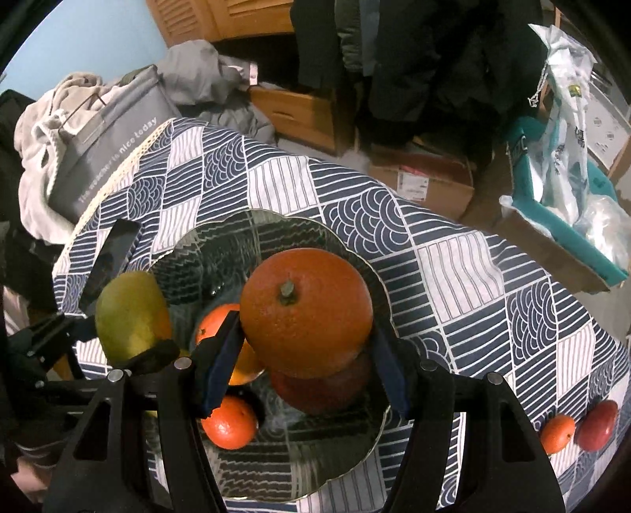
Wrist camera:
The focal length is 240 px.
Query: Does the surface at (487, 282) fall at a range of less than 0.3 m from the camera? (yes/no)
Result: yes
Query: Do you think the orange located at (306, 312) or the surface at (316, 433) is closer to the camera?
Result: The orange located at (306, 312) is closer to the camera.
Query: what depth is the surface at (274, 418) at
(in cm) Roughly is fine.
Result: Estimated at 17 cm.
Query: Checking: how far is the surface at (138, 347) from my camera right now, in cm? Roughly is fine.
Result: 12 cm.
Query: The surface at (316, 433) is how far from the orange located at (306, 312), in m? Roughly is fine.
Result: Roughly 0.14 m in a straight line.
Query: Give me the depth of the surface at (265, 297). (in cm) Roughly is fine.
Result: The surface at (265, 297) sits about 10 cm away.
